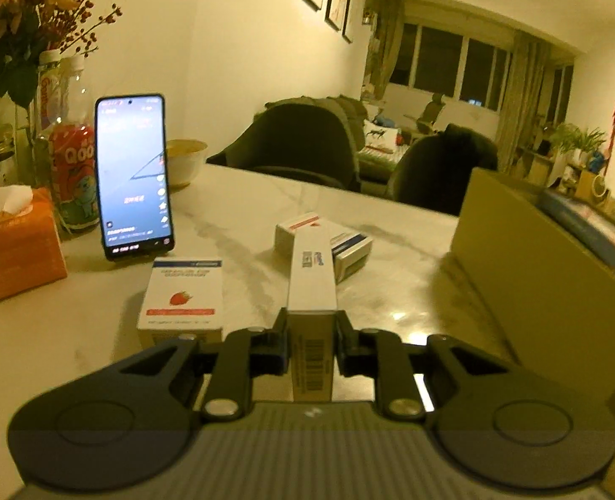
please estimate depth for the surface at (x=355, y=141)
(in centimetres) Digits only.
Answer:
245.3
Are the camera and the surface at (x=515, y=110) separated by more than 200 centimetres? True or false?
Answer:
True.
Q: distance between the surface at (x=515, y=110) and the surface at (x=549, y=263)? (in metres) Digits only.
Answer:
5.113
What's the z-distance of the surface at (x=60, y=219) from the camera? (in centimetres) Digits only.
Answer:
28.0
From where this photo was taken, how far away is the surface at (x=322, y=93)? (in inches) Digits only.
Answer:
88.2
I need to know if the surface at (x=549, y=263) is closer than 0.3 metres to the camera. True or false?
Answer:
True.
